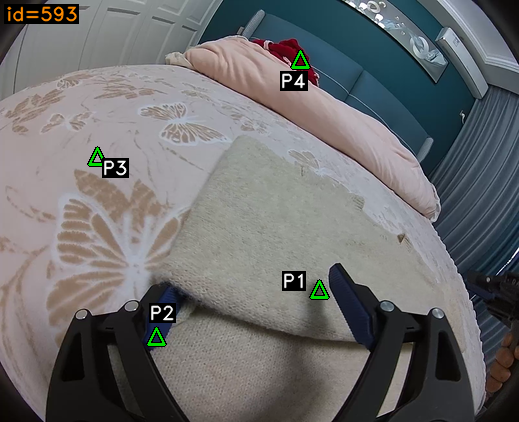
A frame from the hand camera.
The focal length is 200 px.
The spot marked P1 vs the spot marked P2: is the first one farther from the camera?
yes

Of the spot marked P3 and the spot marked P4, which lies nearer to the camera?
spot marked P3

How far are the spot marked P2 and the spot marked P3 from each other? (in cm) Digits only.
18.8

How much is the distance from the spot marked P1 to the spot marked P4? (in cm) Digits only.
115.8

